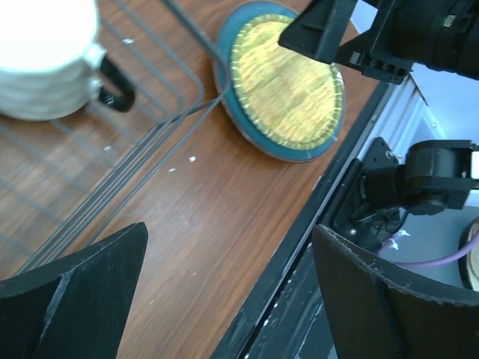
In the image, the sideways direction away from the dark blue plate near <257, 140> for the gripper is left.
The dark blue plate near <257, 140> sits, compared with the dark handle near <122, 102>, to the right in the photo.
